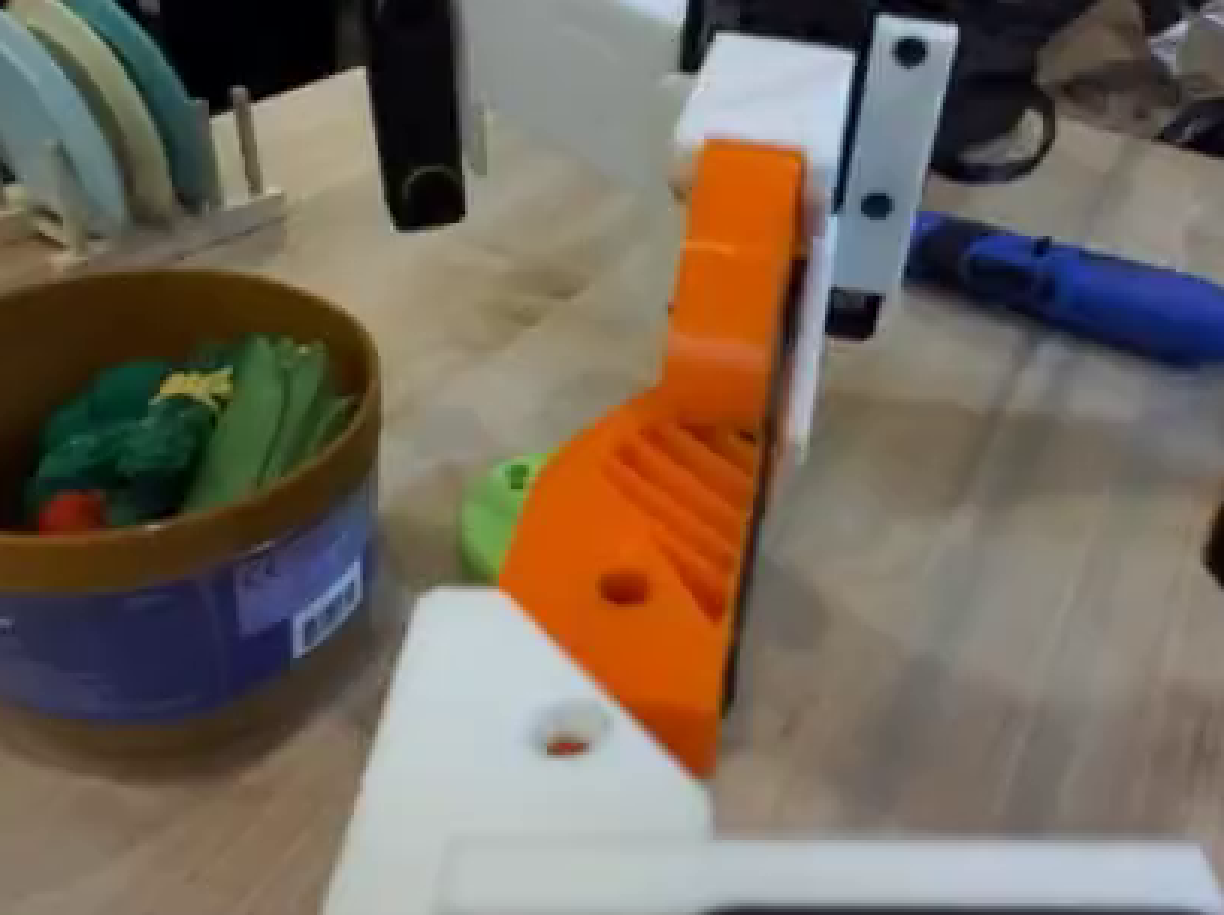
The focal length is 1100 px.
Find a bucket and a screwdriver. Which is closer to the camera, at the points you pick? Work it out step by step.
Bucket: pixel (155, 632), depth ~ 26.4 cm
Screwdriver: pixel (1134, 306), depth ~ 57.4 cm
Compare the depths: 26.4 < 57.4
Closer to the camera: bucket
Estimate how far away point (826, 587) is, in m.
0.419
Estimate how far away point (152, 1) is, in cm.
242.4
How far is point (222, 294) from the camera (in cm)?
35.4
